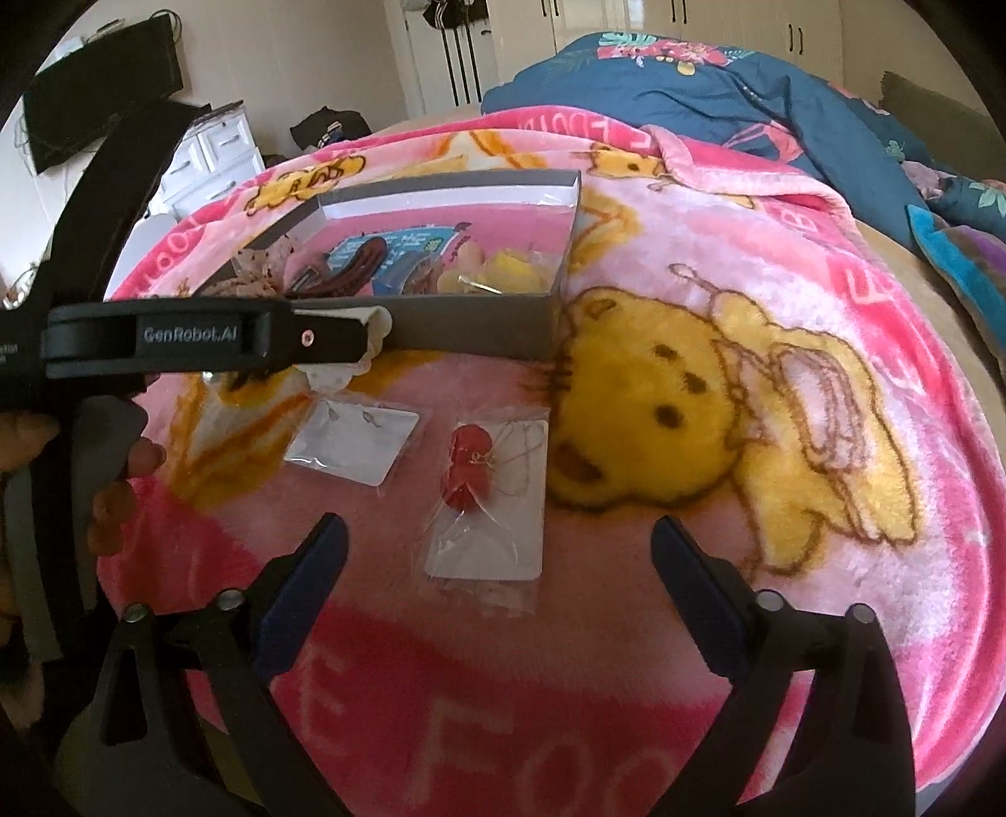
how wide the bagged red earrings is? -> 4 cm
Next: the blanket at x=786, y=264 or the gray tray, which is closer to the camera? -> the gray tray
